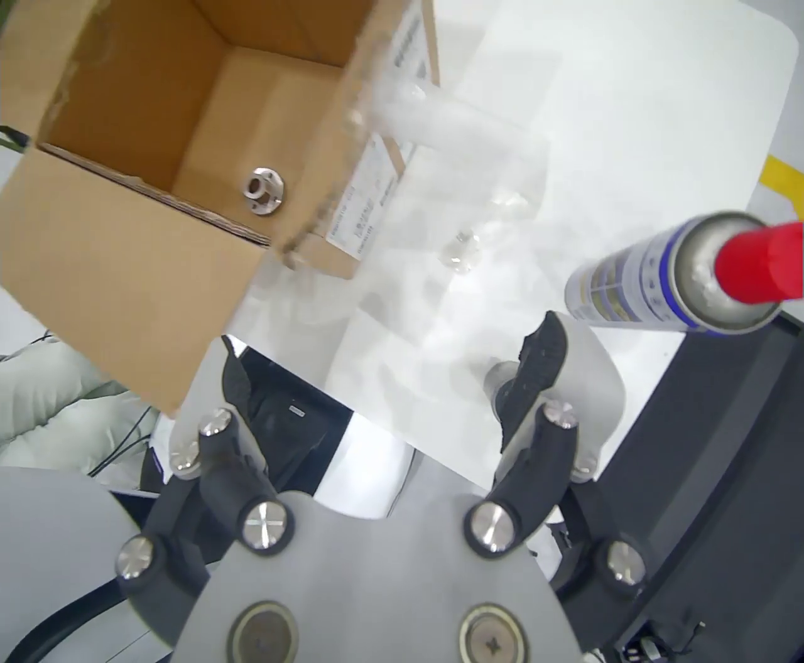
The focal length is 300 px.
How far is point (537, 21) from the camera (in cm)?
30.5
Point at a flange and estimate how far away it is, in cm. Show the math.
Pixel: (264, 188)
Opposite edges: (253, 214), (275, 171)
Span in pixels = sqrt((275 - 253)**2 + (214 - 171)**2) = 48 px
True span ~ 5.6 cm
Distance from the camera = focal length * true span / span in pixels = 300 * 5.6 / 48 = 35.0 cm
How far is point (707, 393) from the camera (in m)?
0.70
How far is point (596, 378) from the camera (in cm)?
8.0
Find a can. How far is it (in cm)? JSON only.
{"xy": [666, 275], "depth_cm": 15.0}
